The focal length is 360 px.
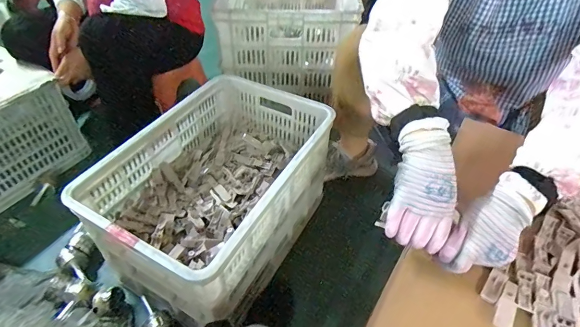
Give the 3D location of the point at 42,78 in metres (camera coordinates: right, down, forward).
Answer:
(-0.730, -0.251, 1.035)

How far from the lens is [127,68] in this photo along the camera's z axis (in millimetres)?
1279

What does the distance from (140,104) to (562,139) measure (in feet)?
4.704

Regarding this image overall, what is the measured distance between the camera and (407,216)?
0.508 meters

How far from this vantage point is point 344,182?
113.0 cm

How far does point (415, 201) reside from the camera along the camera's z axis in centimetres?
50.3

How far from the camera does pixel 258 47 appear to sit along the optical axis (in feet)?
3.976

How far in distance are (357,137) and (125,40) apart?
2.687 ft

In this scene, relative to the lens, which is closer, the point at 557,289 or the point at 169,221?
the point at 557,289

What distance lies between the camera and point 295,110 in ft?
3.164

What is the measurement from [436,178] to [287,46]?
0.827 metres

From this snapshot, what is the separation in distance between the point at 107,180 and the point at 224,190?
0.269 metres

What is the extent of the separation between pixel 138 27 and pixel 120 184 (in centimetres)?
59.8

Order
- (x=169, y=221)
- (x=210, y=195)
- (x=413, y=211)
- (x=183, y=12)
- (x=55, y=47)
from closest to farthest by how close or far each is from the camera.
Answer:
(x=413, y=211)
(x=169, y=221)
(x=210, y=195)
(x=55, y=47)
(x=183, y=12)

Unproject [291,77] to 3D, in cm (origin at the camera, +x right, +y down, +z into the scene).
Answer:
(0.4, -30.7, 128.0)

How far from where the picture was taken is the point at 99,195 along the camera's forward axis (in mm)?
778

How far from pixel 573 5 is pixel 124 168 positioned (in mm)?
911

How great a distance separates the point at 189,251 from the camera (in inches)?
30.70

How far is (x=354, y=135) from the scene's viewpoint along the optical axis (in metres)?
1.094

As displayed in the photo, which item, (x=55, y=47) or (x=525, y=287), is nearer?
(x=525, y=287)

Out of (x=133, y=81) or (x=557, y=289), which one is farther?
(x=133, y=81)

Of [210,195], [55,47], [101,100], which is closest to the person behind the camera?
[210,195]

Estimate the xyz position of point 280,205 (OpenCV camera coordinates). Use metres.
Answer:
(-0.022, 0.093, 0.802)
